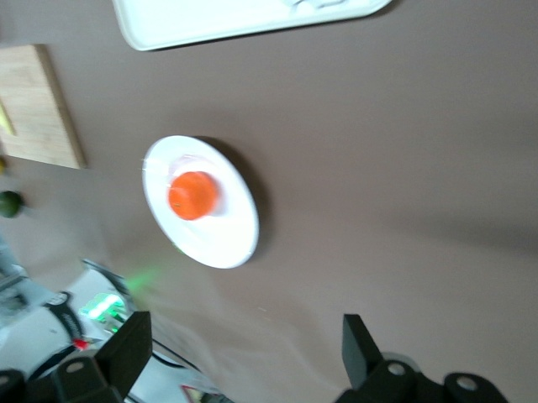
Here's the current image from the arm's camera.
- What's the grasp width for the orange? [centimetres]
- ~7.2 cm
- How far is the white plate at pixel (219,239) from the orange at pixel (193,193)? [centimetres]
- ~10.5 cm
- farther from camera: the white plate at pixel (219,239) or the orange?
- The white plate
